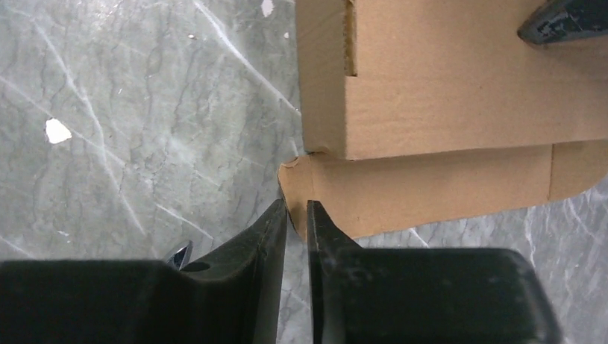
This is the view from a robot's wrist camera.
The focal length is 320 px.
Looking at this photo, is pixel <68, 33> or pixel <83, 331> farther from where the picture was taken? I'd go with pixel <68, 33>.
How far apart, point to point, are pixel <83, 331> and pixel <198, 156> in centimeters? Best guess: 12.9 cm.
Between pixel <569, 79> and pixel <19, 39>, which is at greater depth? It's pixel <569, 79>.
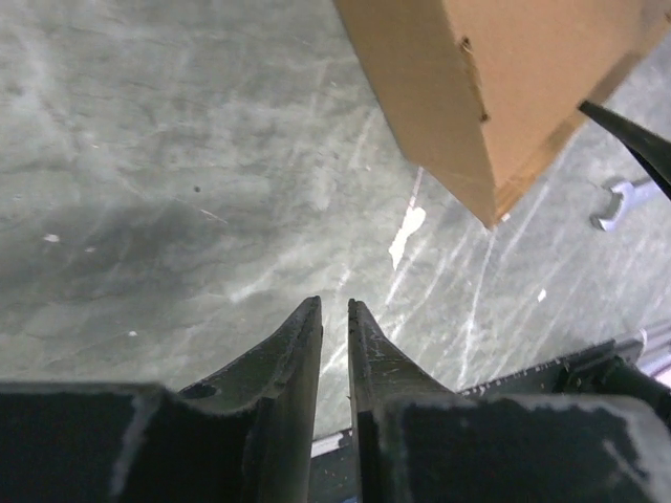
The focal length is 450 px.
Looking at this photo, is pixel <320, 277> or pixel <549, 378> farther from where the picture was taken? I'd go with pixel <549, 378>.
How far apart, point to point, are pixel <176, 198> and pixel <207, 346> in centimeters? Best guess: 6.4 cm.
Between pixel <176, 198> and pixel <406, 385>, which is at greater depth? It's pixel <176, 198>.
